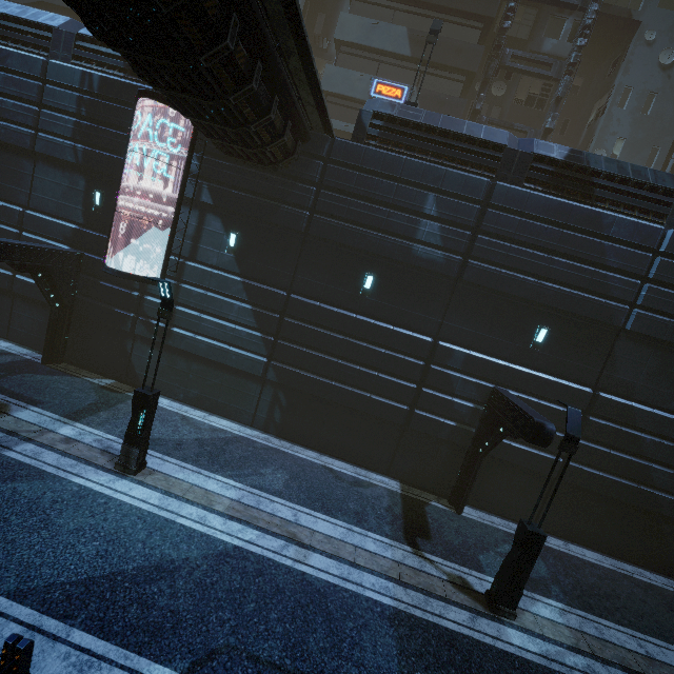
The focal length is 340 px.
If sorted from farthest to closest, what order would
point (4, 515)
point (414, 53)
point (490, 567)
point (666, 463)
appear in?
point (414, 53), point (666, 463), point (490, 567), point (4, 515)

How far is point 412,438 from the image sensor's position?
44.3 ft

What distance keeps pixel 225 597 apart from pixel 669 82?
35015mm

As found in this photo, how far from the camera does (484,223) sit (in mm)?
12062

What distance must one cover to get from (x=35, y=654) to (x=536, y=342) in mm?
14886

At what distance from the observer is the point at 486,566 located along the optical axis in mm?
10359

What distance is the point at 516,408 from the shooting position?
411 inches

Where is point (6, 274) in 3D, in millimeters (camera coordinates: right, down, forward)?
(-14420, -2737, 14719)

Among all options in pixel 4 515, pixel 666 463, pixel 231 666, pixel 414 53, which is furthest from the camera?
pixel 414 53

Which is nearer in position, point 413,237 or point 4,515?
point 4,515

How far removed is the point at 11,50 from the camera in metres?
13.5

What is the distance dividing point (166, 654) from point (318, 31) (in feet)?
107

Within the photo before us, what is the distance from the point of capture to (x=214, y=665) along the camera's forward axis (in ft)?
19.1

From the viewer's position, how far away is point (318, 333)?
523 inches

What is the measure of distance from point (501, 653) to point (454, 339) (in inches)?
348

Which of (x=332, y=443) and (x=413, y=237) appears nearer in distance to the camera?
(x=413, y=237)

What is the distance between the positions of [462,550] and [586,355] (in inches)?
320

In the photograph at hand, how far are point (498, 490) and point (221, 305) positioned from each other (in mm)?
13259

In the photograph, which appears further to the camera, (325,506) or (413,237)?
(413,237)

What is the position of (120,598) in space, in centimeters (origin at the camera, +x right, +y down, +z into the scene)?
(-410, 495, 638)

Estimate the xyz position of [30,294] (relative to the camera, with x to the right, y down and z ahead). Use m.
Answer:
(-13.38, -1.86, 14.69)

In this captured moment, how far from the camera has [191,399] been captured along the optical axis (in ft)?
47.7

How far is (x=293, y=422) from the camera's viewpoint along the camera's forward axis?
14.1m
